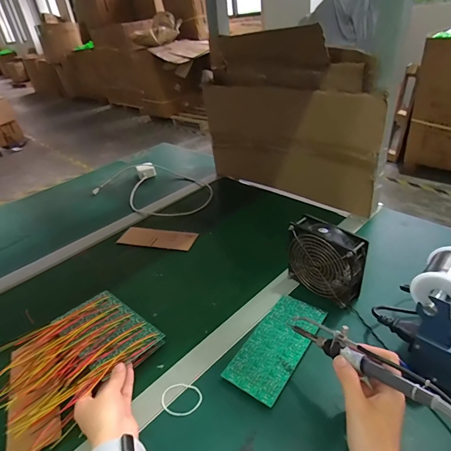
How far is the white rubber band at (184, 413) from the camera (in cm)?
44.1
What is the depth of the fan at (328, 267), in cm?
54.9
